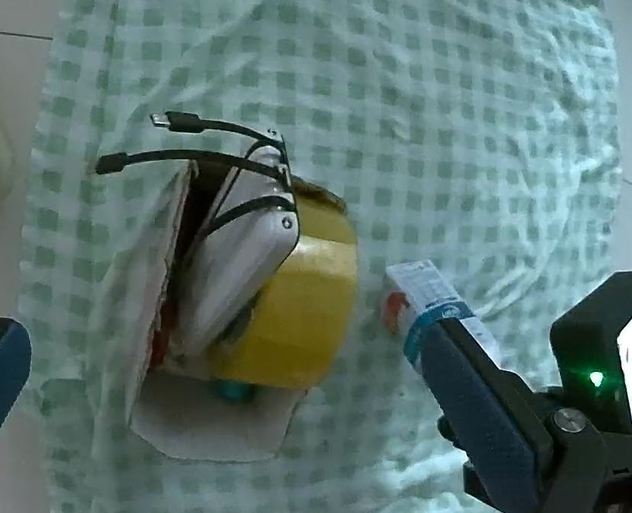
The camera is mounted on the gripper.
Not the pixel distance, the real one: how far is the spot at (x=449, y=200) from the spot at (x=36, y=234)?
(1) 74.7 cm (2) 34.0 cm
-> 2
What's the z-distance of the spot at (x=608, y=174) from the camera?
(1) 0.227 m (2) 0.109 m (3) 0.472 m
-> 3
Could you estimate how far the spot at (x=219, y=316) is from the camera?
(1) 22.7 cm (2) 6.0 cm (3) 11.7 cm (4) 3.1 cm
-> 1
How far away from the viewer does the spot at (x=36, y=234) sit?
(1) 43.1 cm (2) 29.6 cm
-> 2
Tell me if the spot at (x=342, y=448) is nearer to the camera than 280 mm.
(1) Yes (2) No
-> 2
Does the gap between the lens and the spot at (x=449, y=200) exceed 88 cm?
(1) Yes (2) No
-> 2
